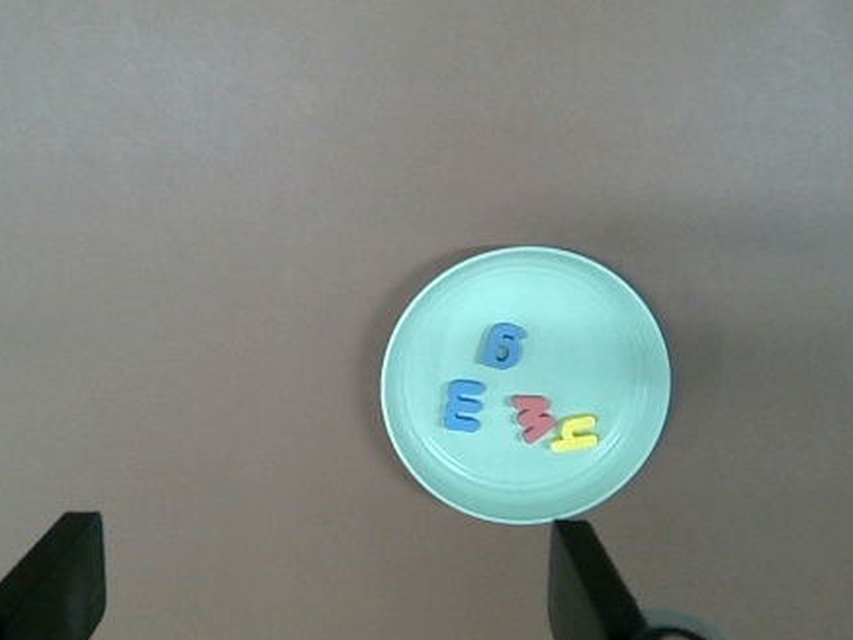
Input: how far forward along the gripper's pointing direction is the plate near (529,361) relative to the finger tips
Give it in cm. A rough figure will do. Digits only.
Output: 38
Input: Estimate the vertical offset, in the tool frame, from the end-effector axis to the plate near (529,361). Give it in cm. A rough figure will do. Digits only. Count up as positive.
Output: -4
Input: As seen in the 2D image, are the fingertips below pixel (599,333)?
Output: yes
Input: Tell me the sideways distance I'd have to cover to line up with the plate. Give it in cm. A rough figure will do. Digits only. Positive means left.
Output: -12
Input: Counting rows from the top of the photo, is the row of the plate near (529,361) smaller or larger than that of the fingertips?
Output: smaller
